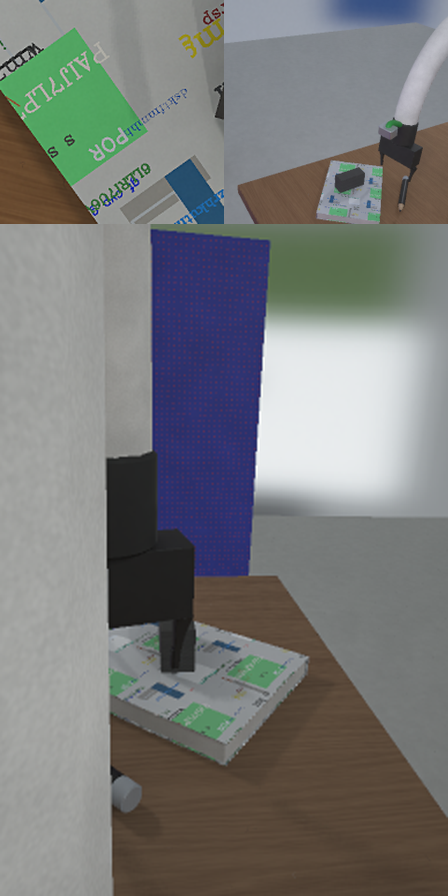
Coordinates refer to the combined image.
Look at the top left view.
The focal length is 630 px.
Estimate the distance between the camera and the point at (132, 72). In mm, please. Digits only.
199
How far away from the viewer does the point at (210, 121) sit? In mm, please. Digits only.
204
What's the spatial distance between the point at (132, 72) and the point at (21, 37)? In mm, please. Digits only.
36
